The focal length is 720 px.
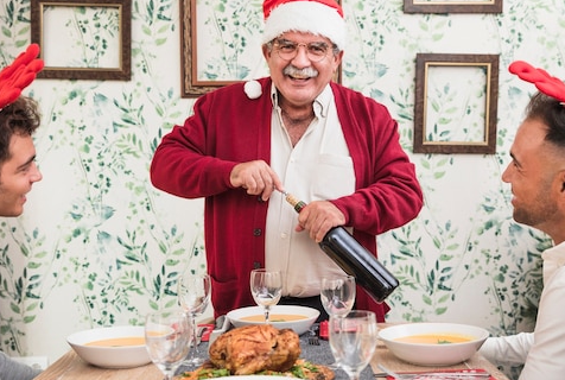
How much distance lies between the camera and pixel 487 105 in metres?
3.36

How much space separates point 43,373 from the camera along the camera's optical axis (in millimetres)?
1604

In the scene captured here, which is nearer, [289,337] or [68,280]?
[289,337]

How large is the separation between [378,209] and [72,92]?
181 centimetres

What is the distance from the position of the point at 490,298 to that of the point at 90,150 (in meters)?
2.02

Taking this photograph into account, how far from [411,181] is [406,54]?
3.76 ft

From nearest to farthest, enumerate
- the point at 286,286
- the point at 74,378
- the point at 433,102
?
1. the point at 74,378
2. the point at 286,286
3. the point at 433,102

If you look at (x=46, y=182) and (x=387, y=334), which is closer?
(x=387, y=334)

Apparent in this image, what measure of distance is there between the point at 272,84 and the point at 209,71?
91cm

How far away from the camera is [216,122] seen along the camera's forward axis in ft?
8.32

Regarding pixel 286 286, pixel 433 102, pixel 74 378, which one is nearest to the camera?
pixel 74 378

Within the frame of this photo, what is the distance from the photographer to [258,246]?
2334 mm

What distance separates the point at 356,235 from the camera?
7.75 ft

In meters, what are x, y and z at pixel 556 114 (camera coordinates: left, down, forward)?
(-0.68, -0.19, 1.78)

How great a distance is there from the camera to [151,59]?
341 cm

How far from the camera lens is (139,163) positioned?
3.44 meters

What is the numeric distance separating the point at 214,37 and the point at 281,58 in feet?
3.47

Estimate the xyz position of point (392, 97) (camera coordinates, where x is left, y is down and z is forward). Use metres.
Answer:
(-0.51, -0.43, 3.38)

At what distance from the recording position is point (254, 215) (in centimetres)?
234

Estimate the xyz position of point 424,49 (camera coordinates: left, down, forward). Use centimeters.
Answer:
(-66, -65, 335)

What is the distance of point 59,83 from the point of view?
11.2ft

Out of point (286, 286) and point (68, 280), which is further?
point (68, 280)

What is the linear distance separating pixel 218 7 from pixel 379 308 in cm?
170
